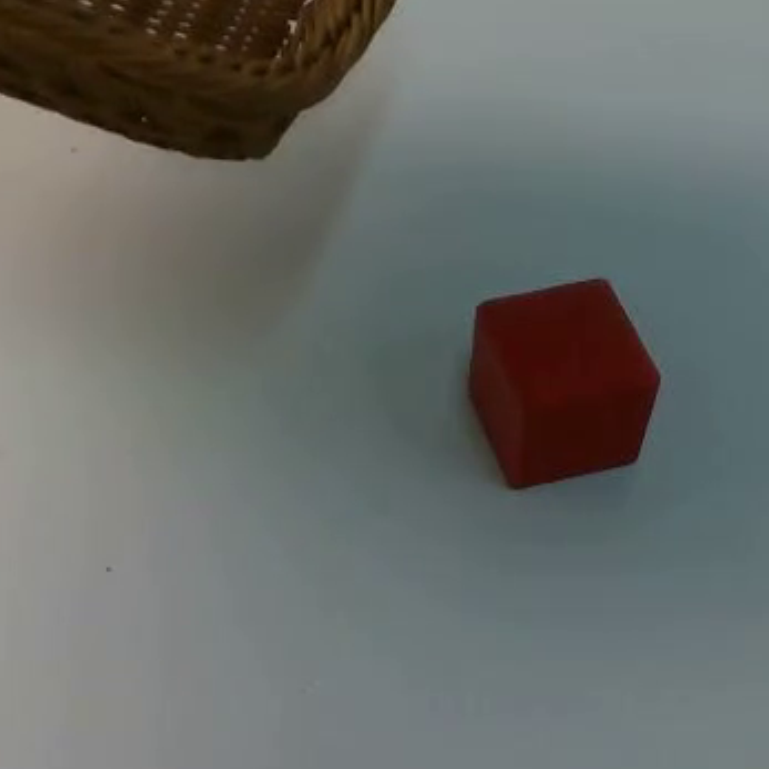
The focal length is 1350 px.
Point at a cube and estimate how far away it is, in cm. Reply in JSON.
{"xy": [566, 382], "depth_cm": 45.1}
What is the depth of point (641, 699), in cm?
43.1
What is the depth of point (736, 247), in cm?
56.9
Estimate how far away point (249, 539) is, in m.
0.467
